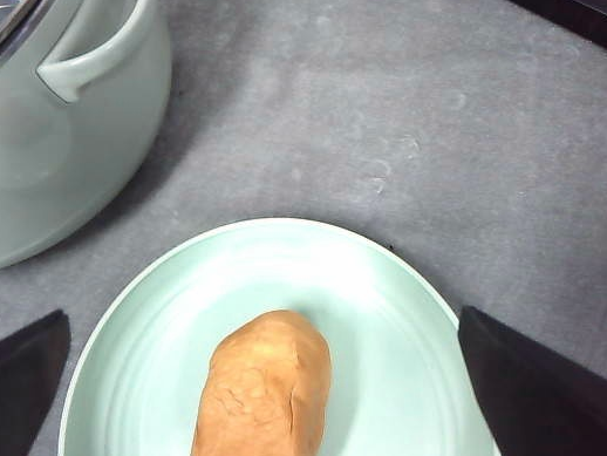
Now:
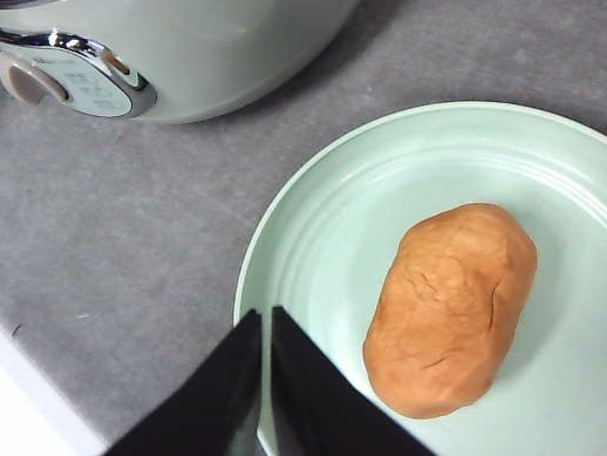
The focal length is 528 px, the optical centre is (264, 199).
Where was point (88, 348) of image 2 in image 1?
out of view
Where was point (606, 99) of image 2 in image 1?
[364, 202]
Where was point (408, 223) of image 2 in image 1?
[223, 336]
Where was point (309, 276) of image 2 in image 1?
[137, 408]
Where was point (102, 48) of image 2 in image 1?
out of view
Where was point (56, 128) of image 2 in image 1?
out of view
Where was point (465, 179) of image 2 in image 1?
[267, 287]
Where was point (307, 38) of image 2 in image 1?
[107, 177]
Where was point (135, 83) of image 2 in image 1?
out of view
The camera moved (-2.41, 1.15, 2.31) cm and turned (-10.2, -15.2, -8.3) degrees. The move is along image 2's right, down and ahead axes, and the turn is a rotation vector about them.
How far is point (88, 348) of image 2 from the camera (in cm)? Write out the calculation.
Match in image 1: out of view, so can't triangulate
Depth by eye ≈ 31.9 cm
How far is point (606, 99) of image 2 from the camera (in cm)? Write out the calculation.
Match in image 1: (364, 202)
Lens distortion: small
Corrected for the turn = (364, 202) rotated by (10.2, 15.2, 8.3) degrees = (529, 130)
Parallax in x = 529 - 606 = -77 px
Pixels from centre = 529 - 264 = 265 px
Depth = (focal length * move right - pixels from centre * move ahead) / parallax = (528 * (-2.41) - 265 * 2.31) / (-77) = (-1272.48 - 612.15) / (-77) = -1884.63 / (-77) = 24.5 cm
